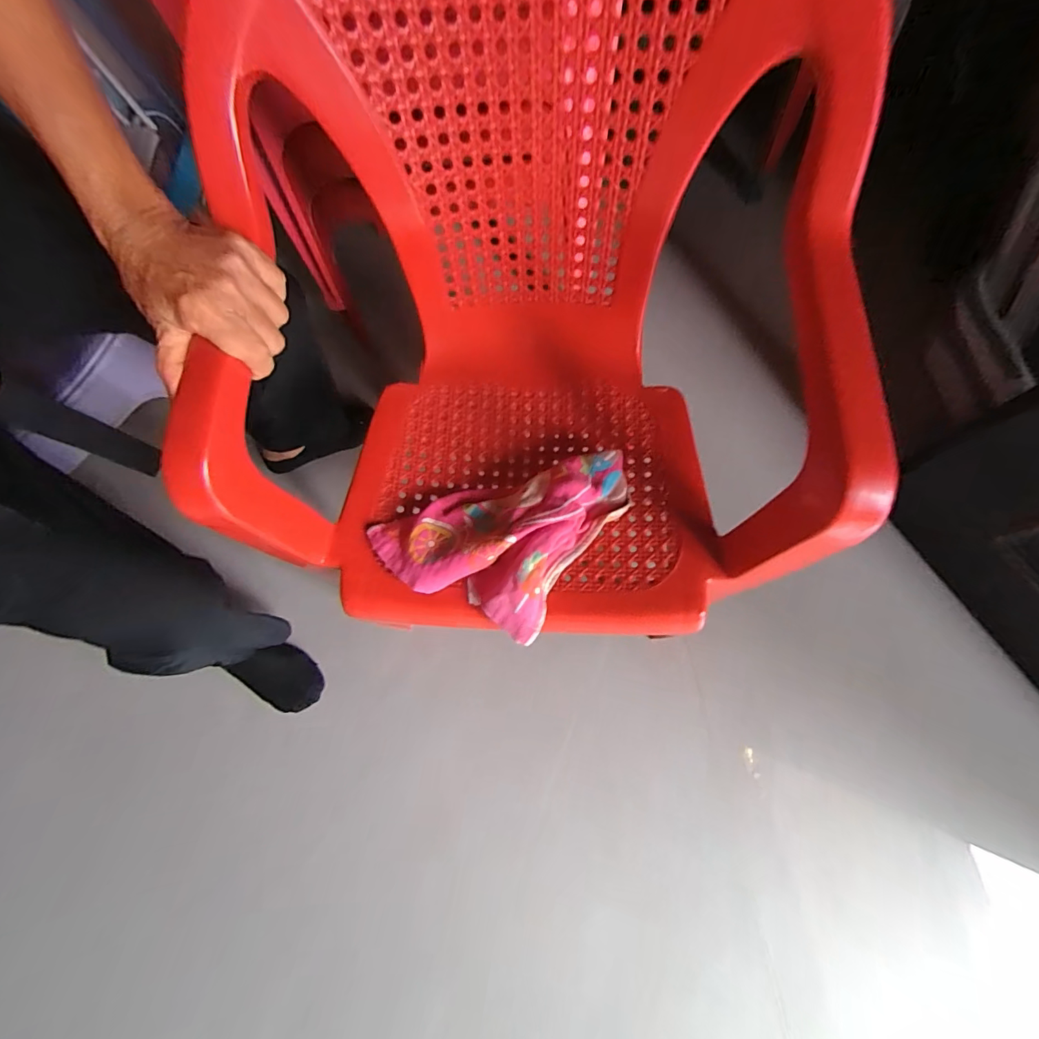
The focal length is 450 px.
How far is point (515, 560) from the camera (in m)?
0.417
